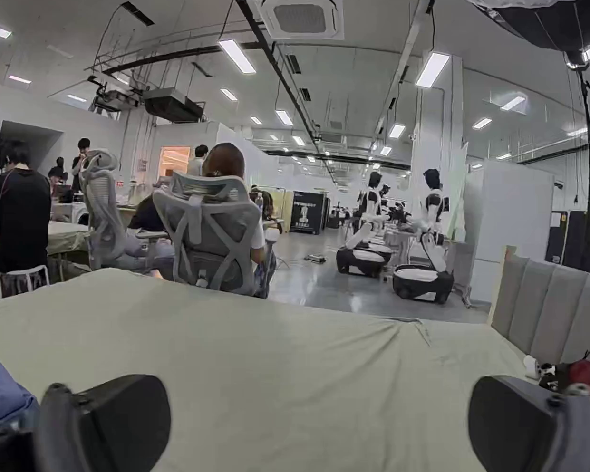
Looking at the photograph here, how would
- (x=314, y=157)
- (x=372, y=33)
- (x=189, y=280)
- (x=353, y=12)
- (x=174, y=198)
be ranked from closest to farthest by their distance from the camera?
(x=174, y=198)
(x=189, y=280)
(x=353, y=12)
(x=372, y=33)
(x=314, y=157)

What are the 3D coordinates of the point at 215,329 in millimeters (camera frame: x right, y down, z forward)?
(-264, 299, 826)

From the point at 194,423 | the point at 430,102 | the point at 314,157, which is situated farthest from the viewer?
the point at 314,157

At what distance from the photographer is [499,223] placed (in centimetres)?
249.0

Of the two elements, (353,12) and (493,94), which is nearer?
(353,12)

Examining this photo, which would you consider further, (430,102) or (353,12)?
(430,102)

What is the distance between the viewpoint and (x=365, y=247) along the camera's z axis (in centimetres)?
423.0

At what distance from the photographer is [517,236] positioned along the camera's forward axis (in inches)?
94.78

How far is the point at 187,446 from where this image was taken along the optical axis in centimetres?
35.3

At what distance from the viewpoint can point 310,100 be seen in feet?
24.83

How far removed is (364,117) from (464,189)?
5.05 metres

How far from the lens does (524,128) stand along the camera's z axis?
17.170 ft

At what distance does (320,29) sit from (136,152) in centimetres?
600.5

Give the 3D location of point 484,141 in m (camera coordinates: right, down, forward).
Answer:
(4.918, -2.568, 5.662)

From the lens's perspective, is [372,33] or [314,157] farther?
[314,157]

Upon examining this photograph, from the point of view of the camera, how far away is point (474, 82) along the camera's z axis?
5.00 meters

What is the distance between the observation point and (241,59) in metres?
3.98

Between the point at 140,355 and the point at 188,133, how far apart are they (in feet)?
24.47

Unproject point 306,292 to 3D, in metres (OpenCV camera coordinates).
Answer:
(0.119, 0.606, 2.877)

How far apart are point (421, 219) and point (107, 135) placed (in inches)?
298.46

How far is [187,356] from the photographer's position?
2.110ft

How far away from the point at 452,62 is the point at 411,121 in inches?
78.41

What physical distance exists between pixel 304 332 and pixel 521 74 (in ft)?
24.19
